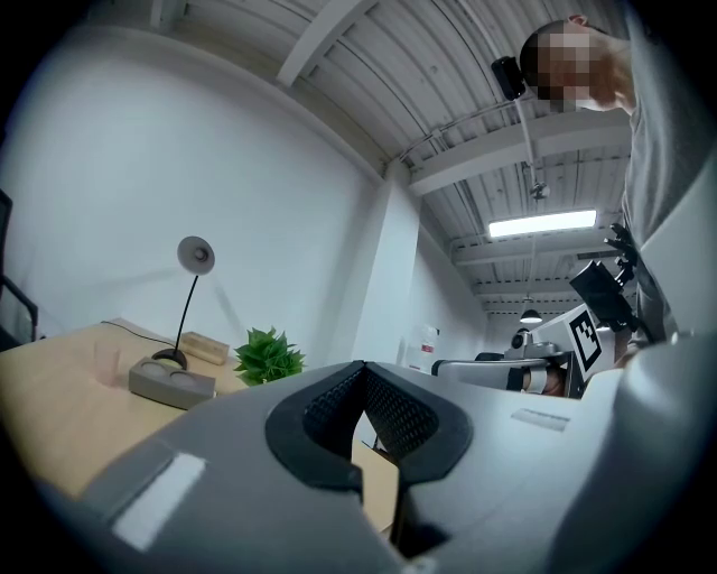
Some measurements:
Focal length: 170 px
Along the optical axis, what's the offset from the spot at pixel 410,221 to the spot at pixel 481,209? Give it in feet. 1.1
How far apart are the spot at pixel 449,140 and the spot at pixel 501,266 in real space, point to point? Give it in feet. 9.1
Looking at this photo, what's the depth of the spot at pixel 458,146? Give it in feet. 4.1
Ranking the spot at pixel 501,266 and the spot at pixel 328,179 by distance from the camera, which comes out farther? spot at pixel 501,266
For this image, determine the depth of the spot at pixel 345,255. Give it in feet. 4.3
